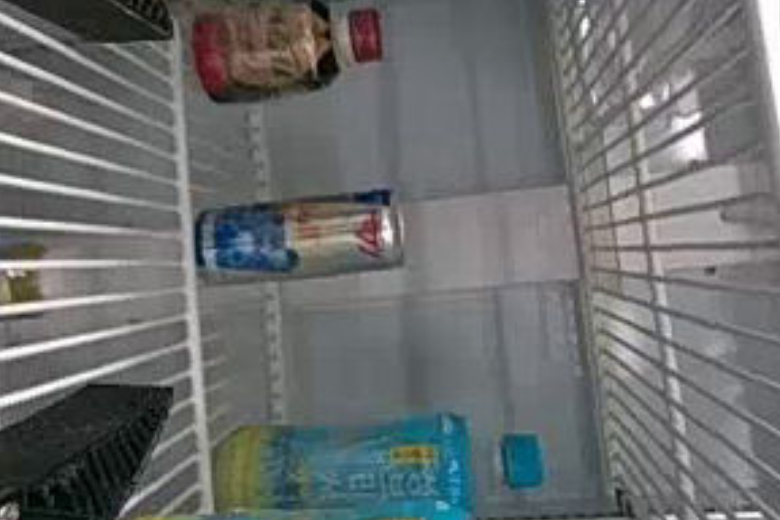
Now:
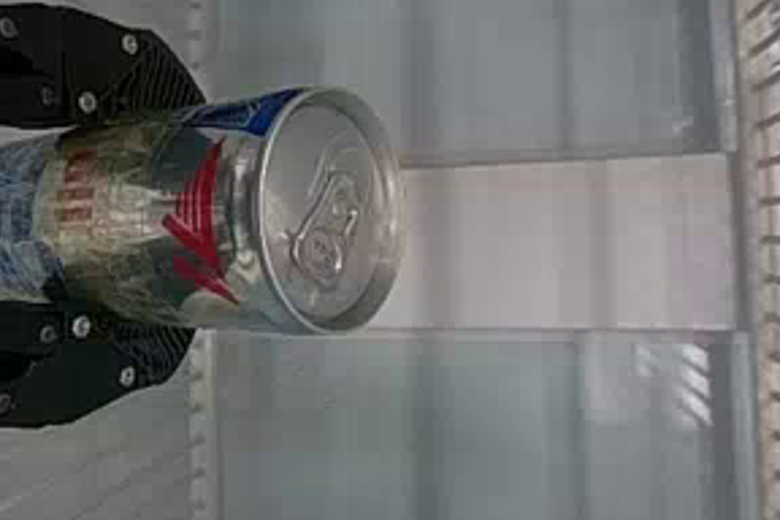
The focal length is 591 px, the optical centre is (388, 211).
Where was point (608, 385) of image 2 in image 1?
[515, 317]
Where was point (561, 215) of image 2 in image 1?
[482, 222]
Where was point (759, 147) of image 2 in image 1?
[580, 181]
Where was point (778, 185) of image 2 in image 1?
[590, 200]
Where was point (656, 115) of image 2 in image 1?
[531, 163]
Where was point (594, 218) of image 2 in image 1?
[500, 222]
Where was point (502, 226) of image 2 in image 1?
[450, 230]
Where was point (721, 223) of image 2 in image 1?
[566, 221]
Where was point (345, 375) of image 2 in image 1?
[361, 327]
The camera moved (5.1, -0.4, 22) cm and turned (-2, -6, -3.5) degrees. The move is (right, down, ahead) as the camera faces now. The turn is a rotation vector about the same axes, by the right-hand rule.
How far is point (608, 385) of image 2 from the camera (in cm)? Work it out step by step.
In image 1: (515, 317)
Lens distortion: small
Corrected for the turn = (515, 317) rotated by (2, 6, 3.5) degrees = (574, 308)
Parallax in y = 308 - 385 = -77 px
Pixels from centre = 308 - 211 = 97 px
Depth = (focal length × move down - pixels from centre × move ahead) / parallax = (591 × (-0.4) - 97 × 22) / (-77) = (-236.4 - 2134) / (-77) = -2370.4 / (-77) = 30.8 cm
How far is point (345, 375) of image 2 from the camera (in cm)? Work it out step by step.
In image 1: (361, 327)
Lens distortion: small
Corrected for the turn = (361, 327) rotated by (2, 6, 3.5) degrees = (417, 306)
Parallax in x = 417 - 345 = 72 px
Pixels from centre = 417 - 388 = 29 px
Depth = (focal length × move right - pixels from centre × move ahead) / parallax = (591 × 5.1 - 29 × 22) / 72 = (3014.1 - 638) / 72 = 2376.1 / 72 = 33.0 cm
